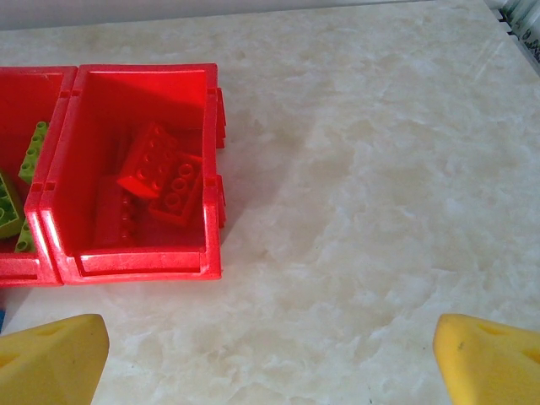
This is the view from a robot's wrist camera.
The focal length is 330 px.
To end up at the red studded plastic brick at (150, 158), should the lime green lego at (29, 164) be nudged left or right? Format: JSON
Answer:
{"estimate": "right"}
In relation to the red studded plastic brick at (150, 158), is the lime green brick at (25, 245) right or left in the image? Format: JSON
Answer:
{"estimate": "left"}
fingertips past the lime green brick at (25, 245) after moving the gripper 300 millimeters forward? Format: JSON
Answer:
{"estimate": true}
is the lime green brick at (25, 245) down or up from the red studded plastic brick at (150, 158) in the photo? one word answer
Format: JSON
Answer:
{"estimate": "down"}
